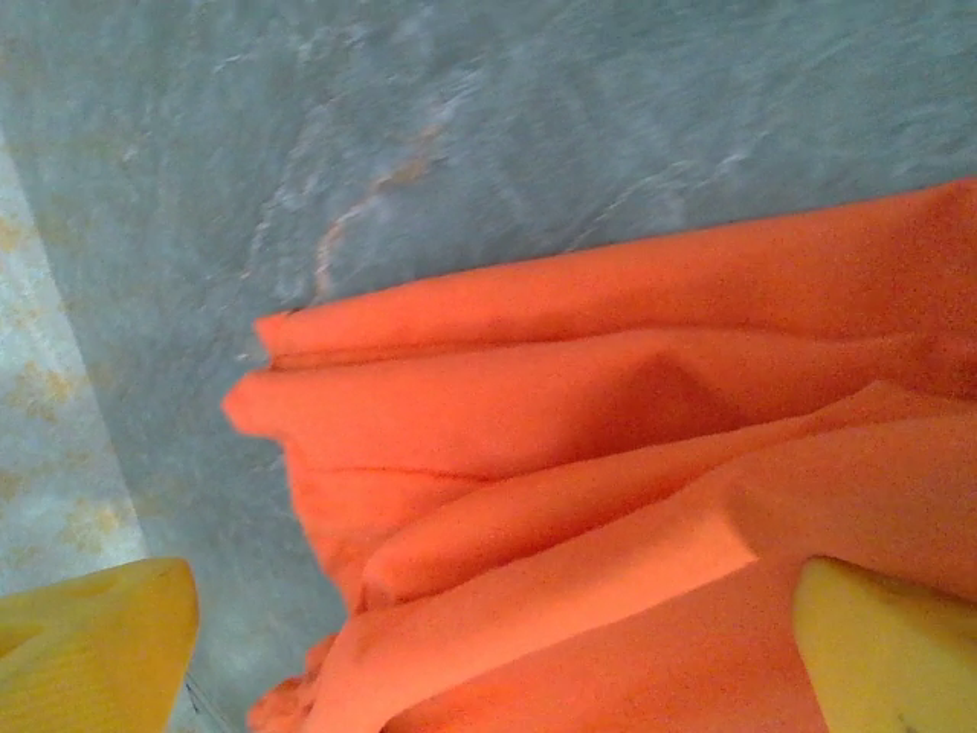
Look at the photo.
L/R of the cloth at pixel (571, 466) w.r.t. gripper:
right
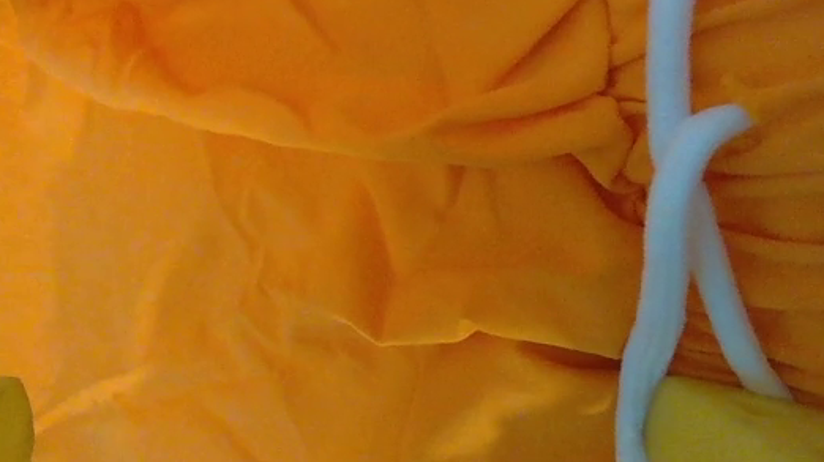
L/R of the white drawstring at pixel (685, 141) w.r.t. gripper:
right
